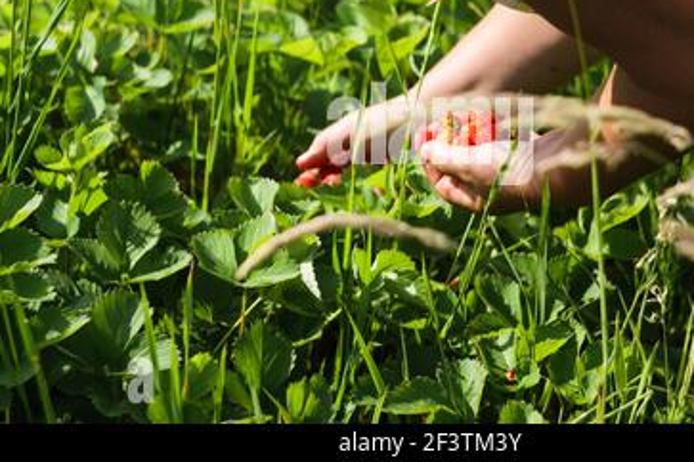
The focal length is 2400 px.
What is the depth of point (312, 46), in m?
2.31
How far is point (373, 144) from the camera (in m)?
2.22
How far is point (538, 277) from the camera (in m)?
1.97
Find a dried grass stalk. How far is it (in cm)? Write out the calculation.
Position in the image: (345, 224)
Opposite edges: (239, 266), (446, 235)
Apparent span = sqrt((446 - 239)**2 + (266 - 235)**2) = 209 px
True span ~ 14.0 cm
Distance from the camera = focal length * true span / apparent span = 2400 * 14.0 / 209 = 160.8 cm
